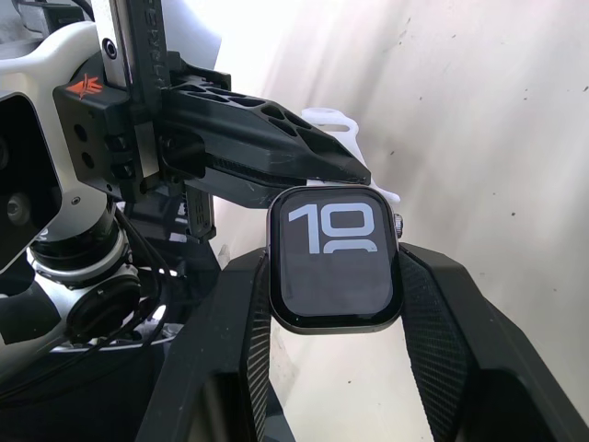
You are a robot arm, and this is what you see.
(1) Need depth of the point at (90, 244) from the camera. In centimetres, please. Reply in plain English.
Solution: From the viewpoint of this photo, the point at (90, 244) is 25.5 centimetres away.
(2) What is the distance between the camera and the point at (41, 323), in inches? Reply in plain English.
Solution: Along the camera's viewing axis, the point at (41, 323) is 10.5 inches out.
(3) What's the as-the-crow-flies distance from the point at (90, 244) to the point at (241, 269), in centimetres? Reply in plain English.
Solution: The vector from the point at (90, 244) to the point at (241, 269) has a length of 21.4 centimetres.
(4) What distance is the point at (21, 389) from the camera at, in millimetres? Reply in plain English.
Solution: The camera is separated from the point at (21, 389) by 265 millimetres.
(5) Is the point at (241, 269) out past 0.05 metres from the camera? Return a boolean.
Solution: True
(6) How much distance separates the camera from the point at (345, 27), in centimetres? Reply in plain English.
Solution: From where the picture was taken, the point at (345, 27) is about 25.1 centimetres away.
